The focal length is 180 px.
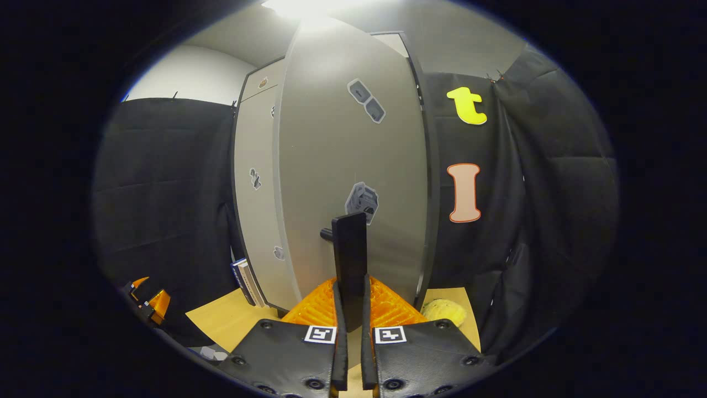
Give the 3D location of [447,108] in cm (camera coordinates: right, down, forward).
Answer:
(50.1, -58.1, 74.2)

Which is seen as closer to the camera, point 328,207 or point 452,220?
point 328,207

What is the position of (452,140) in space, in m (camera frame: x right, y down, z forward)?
(0.497, -0.361, 0.760)

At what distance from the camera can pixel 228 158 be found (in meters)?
1.128

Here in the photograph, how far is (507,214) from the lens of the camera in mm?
680

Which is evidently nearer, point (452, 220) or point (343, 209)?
point (343, 209)

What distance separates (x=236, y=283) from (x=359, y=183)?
4.887 feet

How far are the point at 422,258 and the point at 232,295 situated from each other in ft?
3.021

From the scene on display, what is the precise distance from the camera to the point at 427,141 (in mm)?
272

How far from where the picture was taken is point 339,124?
0.552 feet

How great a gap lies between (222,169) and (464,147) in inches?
64.00

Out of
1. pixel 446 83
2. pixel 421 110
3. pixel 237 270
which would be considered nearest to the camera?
pixel 421 110

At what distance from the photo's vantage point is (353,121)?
0.179 meters

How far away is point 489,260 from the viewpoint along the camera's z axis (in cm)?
74.3

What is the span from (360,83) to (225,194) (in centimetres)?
136.9

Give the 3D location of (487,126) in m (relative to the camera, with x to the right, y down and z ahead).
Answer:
(0.715, -0.467, 0.678)

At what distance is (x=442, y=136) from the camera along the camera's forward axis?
0.774 meters

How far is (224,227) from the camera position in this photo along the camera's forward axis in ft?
3.478

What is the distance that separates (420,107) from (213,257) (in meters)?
1.473

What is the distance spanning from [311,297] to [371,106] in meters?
0.237

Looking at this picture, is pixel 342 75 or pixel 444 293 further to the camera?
pixel 444 293

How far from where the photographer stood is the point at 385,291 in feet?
0.375

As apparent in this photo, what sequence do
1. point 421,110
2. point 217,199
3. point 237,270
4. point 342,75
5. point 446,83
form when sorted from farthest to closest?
point 217,199, point 446,83, point 237,270, point 421,110, point 342,75
